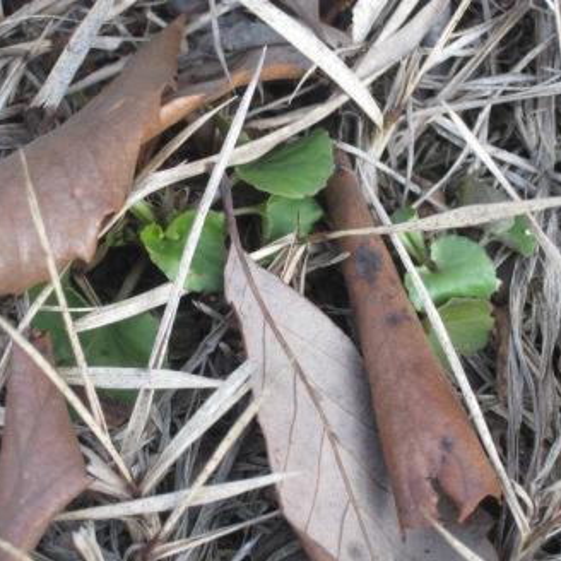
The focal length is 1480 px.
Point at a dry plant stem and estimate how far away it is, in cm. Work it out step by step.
Location: (187, 264)
Endpoints: (125, 452), (262, 52)
Apparent size = sqrt((262 - 125)**2 + (452 - 52)**2) = 423 px
Physical size ~ 9.9 cm
Distance = focal length * physical size / apparent size = 1480 * 9.9 / 423 = 34.6 cm
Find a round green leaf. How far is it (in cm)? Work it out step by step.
Location: (100, 339)
Endpoints: (36, 315), (147, 358)
Apparent size = sqrt((147 - 36)**2 + (358 - 315)**2) = 119 px
Physical size ~ 2.9 cm
Distance = focal length * physical size / apparent size = 1480 * 2.9 / 119 = 36.1 cm
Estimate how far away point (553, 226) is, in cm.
38.4
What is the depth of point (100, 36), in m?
0.387
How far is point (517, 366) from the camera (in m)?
0.369
